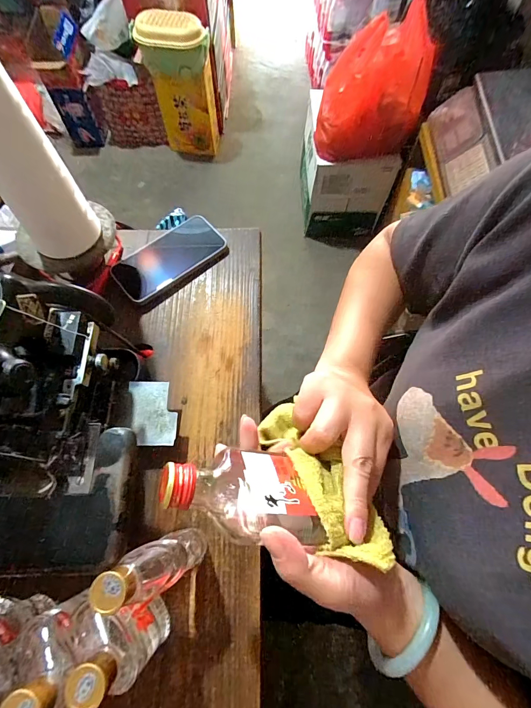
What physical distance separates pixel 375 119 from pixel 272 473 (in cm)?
116.3

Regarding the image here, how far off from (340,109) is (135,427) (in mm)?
1084

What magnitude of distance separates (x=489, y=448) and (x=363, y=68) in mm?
1098

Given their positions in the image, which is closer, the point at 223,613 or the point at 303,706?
the point at 223,613

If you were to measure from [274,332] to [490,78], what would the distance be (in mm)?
918

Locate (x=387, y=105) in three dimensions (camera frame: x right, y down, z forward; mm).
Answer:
(349, -712, 1023)

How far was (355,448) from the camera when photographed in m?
0.26

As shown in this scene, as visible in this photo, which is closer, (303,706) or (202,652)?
(202,652)

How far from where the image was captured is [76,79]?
54.17 inches

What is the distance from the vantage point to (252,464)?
248 millimetres

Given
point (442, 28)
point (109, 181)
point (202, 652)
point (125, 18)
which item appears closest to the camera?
point (202, 652)

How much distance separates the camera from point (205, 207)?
1.68 meters

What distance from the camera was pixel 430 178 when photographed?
102.2cm

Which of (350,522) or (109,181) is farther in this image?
(109,181)

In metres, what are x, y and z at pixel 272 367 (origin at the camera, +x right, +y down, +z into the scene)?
(0.021, 0.048, 1.203)

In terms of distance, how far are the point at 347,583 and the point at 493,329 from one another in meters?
0.20

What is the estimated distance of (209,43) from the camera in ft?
4.17

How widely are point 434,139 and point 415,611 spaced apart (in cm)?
114.9

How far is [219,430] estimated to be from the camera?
0.40 metres

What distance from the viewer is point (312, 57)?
183.7 centimetres

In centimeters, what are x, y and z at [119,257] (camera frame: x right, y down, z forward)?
(-20.1, -13.2, 47.8)

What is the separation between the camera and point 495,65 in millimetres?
1078

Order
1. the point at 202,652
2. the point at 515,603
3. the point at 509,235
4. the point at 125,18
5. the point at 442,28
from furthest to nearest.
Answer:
the point at 125,18
the point at 442,28
the point at 202,652
the point at 509,235
the point at 515,603
